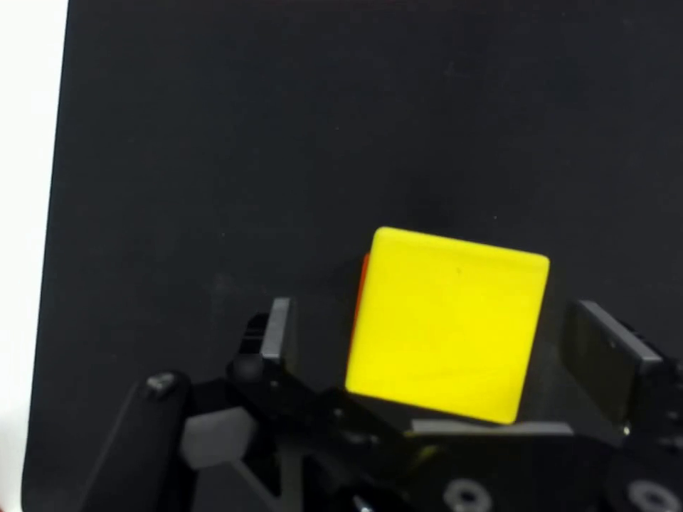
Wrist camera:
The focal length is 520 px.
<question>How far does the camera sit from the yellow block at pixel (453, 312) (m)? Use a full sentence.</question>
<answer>Seen from the camera, the yellow block at pixel (453, 312) lies at a depth of 0.168m.</answer>
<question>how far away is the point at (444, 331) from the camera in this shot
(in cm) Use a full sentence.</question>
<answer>In this image, the depth of the point at (444, 331) is roughly 16.9cm.</answer>
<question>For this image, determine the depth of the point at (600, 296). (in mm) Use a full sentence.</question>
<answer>The z-distance from the camera to the point at (600, 296) is 252mm.</answer>
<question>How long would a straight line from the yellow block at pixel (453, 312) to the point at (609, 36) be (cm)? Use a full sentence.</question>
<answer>The real-world distance between the yellow block at pixel (453, 312) and the point at (609, 36) is approximately 16.1cm.</answer>
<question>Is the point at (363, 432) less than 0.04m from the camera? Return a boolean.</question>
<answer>false</answer>
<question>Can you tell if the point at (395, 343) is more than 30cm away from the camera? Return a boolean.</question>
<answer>false</answer>
